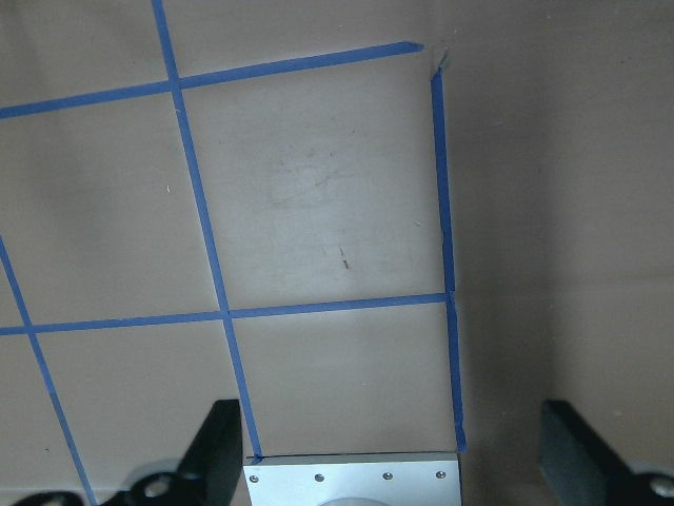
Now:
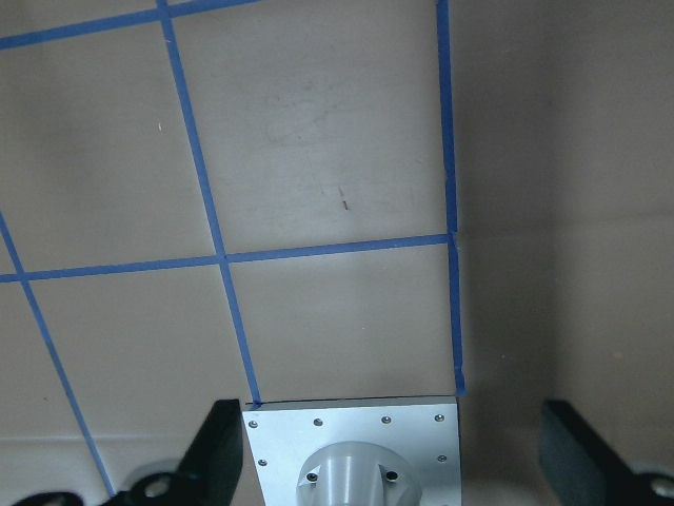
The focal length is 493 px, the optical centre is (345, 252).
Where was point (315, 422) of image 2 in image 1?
[316, 477]
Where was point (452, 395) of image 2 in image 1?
[453, 452]
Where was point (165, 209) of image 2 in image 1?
[171, 266]
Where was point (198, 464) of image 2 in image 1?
on the gripper
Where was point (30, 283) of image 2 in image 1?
[36, 335]
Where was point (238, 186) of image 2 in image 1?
[242, 245]
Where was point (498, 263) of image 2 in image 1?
[496, 321]
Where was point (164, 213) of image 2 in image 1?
[170, 270]
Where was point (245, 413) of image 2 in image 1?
[246, 467]
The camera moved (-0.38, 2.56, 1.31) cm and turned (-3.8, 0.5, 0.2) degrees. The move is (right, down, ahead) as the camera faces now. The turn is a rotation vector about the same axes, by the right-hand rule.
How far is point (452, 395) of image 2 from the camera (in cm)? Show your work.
Match in image 1: (453, 452)
Lens distortion: small
Corrected for the turn = (453, 452) rotated by (3.8, -0.5, -0.2) degrees = (447, 414)
Disparity in y = 414 - 395 = 19 px
Pixels from centre = 414 - 252 = 162 px
Depth = (focal length · move down - pixels from centre · move ahead) / disparity = (493 · 2.56 - 162 · 1.31) / 19 = (1262.08 - 212.22) / 19 = 1049.86 / 19 = 55.3 cm
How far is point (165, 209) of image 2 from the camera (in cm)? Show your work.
Match in image 1: (171, 266)
Lens distortion: small
Corrected for the turn = (171, 266) rotated by (3.8, -0.5, -0.2) degrees = (166, 234)
Disparity in y = 234 - 209 = 25 px
Pixels from centre = 234 - 252 = -18 px
Depth = (focal length · move down - pixels from centre · move ahead) / disparity = (493 · 2.56 - (-18) · 1.31) / 25 = (1262.08 - (-23.58)) / 25 = 1285.66 / 25 = 51.4 cm
